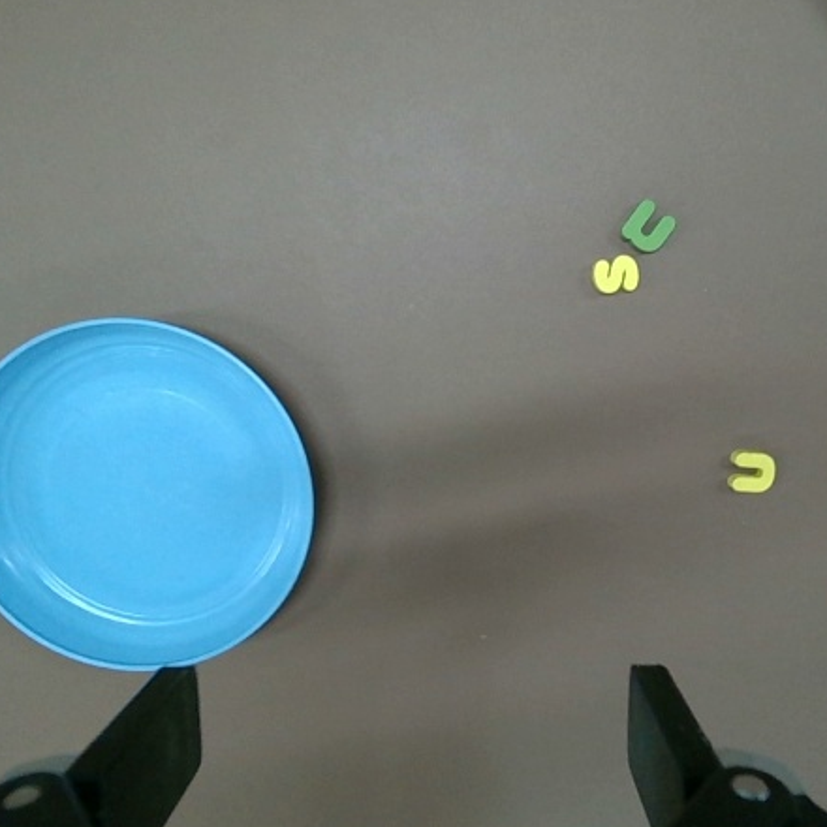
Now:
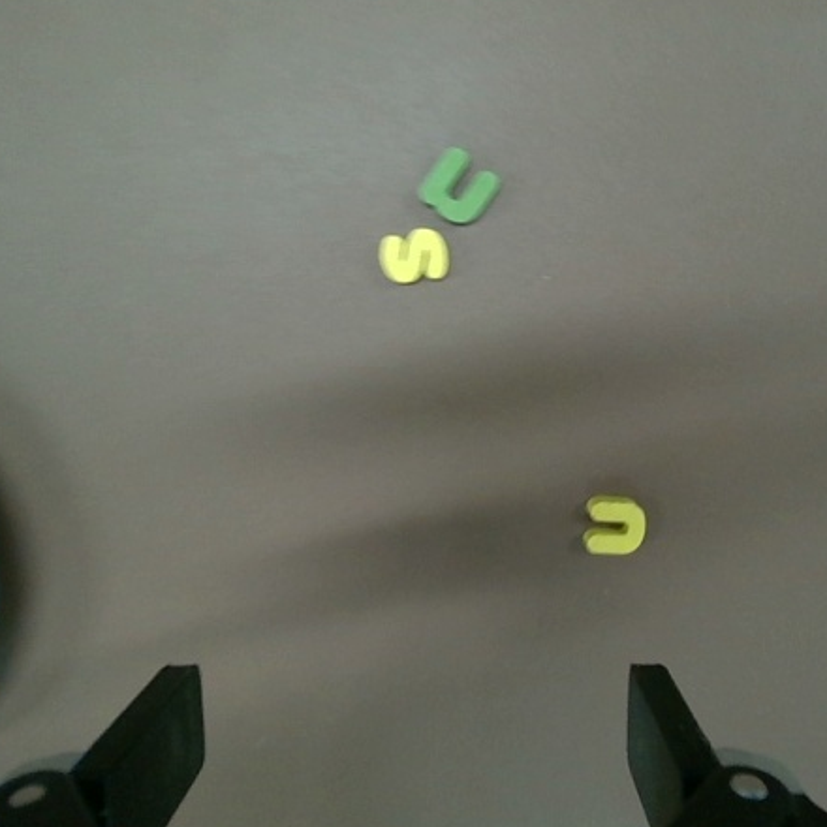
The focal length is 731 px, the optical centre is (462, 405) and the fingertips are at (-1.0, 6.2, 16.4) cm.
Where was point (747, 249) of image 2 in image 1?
out of view
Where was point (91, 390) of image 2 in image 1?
[383, 369]
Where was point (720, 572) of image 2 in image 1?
out of view
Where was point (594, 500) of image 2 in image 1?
[737, 452]
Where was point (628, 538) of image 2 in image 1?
[762, 480]
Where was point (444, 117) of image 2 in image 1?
[637, 177]
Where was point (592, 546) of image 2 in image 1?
[735, 486]
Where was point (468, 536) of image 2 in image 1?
[644, 479]
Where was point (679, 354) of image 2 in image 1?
[799, 345]
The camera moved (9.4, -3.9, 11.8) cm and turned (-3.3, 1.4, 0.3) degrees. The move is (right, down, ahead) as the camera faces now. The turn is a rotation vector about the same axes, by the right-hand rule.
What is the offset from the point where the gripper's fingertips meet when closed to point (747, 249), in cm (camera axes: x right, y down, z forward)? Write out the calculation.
In image 1: out of view, so can't triangulate
Estimated depth ≈ 29.5 cm
Right of the camera = (x - centre x) · depth / focal length = (747 - 462) · 29.5 / 731 = 11.5 cm
Down from the camera = (y - centre y) · depth / focal length = (249 - 405) · 29.5 / 731 = -6.3 cm
From the fingertips = (right, down, depth) - fingertips = (11.5, -6.3, 29.5) - (-1.0, 6.2, 16.4) = (12.5, -12.5, 13.1) cm
Would the fingertips close on that exact spot? no
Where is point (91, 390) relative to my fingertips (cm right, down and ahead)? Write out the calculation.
In image 1: (383, 369)
Lens distortion: small
Corrected for the turn = (383, 369) rotated by (3.3, -1.4, -0.3) degrees = (364, 327)
Disparity in x = 364 - 91 = 273 px
Pixels from centre = 364 - 462 = -98 px
Depth = (focal length · move right - pixels from centre · move ahead) / disparity = (731 · 9.4 - (-98) · 11.8) / 273 = (6871.4 - (-1156.4)) / 273 = 8027.8 / 273 = 29.4 cm
Right of the camera ≈ -15.1 cm
Down from the camera ≈ -0.6 cm
From the fingertips = (right, down, depth) - fingertips = (-15.1, -0.6, 29.4) - (-1.0, 6.2, 16.4) = (-14.1, -6.8, 13.0) cm
Would the fingertips close on that exact spot? no
